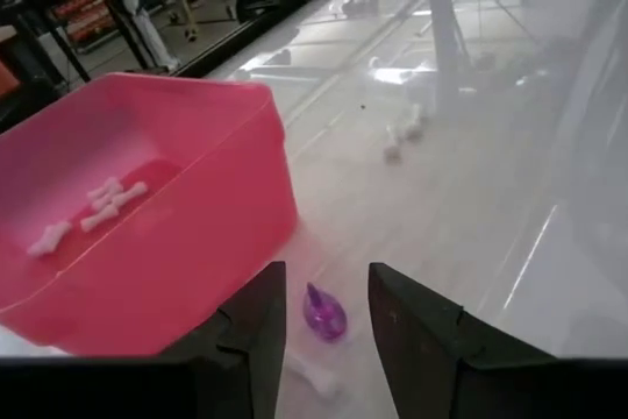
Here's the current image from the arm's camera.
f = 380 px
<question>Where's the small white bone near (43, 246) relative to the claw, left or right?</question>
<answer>Left.</answer>
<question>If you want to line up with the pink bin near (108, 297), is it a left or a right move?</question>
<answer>Left.</answer>
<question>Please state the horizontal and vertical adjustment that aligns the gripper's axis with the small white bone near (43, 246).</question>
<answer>Left by 6.7 in, down by 1.8 in.</answer>
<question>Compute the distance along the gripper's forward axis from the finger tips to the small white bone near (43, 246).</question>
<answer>4.7 in.</answer>
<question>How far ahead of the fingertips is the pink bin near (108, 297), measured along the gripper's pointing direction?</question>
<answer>0.3 in.</answer>
